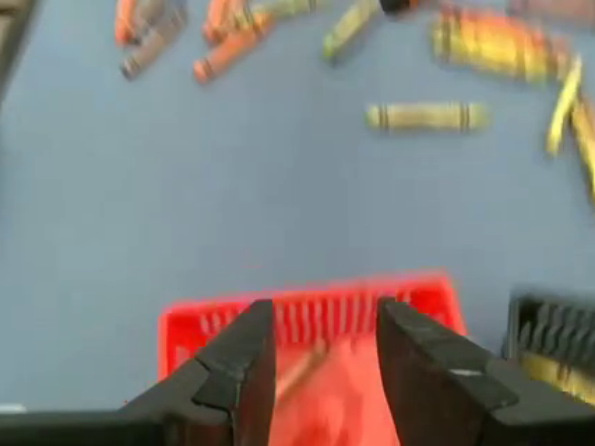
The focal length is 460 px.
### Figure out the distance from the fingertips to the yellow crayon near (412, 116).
Approx. 28.8 centimetres

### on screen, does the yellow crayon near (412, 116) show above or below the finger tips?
Above

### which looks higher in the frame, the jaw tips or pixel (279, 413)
The jaw tips

